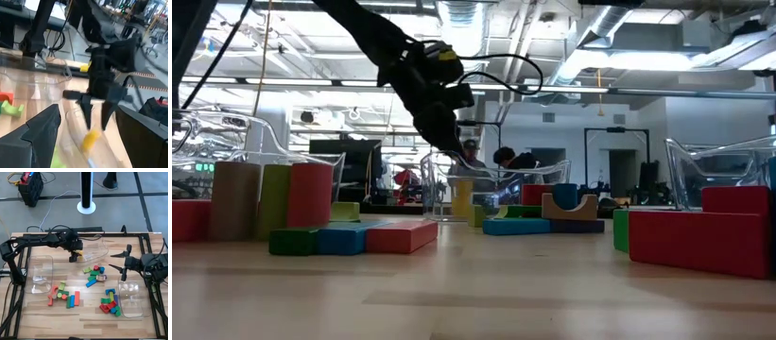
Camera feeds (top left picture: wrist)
Give me the fingertip distance to the yellow block near x=90, y=139. (in cm)
=> I estimate 35.4 cm.
